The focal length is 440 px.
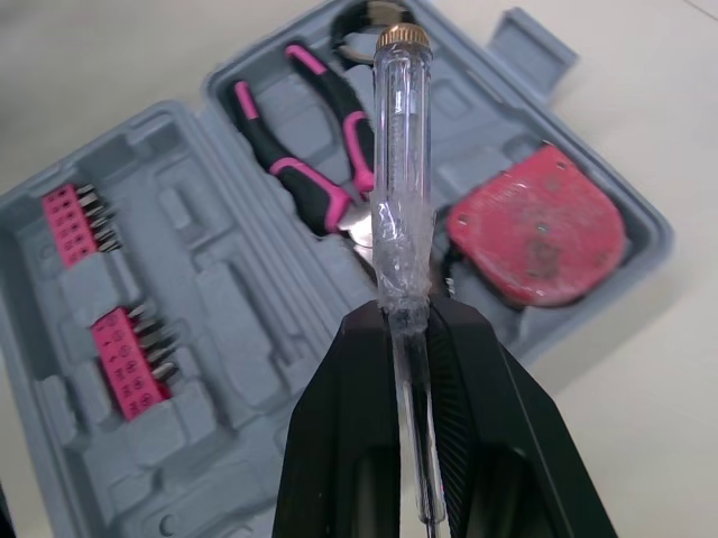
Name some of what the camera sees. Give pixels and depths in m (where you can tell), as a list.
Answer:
- clear plastic tester screwdriver [401,168]
- red tape measure [536,242]: 0.165 m

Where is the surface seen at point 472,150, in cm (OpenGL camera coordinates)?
(4.9, 5.2, -18.9)

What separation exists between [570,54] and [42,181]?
0.25m

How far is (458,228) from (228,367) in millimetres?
106

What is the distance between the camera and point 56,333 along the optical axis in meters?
0.20

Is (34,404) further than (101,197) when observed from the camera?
No

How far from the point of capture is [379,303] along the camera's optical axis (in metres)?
0.09

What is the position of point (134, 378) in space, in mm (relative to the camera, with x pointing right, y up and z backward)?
(-90, -43, -174)

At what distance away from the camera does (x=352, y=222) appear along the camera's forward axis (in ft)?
0.61

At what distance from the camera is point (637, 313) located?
17.2cm

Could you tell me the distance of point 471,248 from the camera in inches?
6.72

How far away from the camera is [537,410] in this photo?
63 millimetres

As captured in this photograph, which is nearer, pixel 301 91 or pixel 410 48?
pixel 410 48

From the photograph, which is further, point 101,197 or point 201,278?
point 101,197

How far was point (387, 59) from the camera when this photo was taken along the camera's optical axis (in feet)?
0.33

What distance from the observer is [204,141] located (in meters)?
0.21

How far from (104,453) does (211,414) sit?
0.05 m
